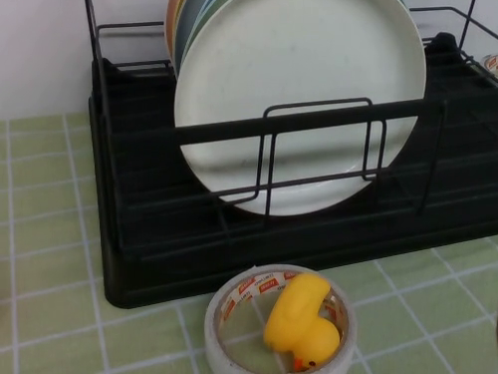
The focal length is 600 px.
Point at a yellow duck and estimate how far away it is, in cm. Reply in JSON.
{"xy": [295, 326], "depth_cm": 37.1}
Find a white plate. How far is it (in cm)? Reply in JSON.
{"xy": [311, 34], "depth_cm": 45.6}
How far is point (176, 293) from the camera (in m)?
0.422
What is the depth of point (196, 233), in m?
0.438
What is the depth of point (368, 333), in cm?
41.3
